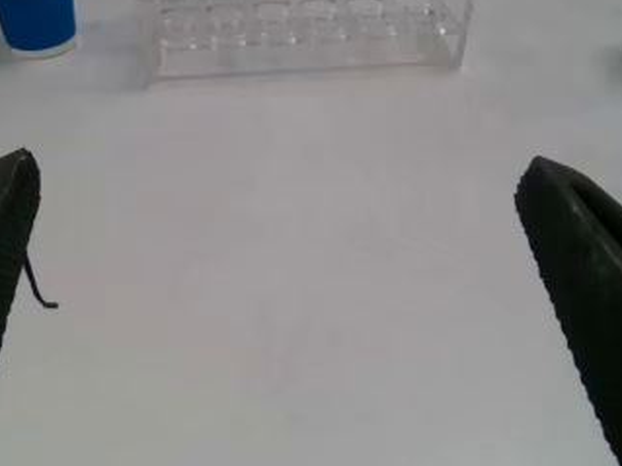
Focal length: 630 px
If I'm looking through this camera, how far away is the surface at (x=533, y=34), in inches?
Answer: 20.7 inches.
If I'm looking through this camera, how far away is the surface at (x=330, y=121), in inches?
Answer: 16.9 inches.
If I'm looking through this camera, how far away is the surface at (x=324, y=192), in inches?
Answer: 14.8 inches.
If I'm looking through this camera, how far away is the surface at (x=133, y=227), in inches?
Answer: 13.7 inches.
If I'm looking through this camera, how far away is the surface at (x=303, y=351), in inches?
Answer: 11.7 inches.
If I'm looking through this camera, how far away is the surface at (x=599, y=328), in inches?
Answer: 3.9 inches.
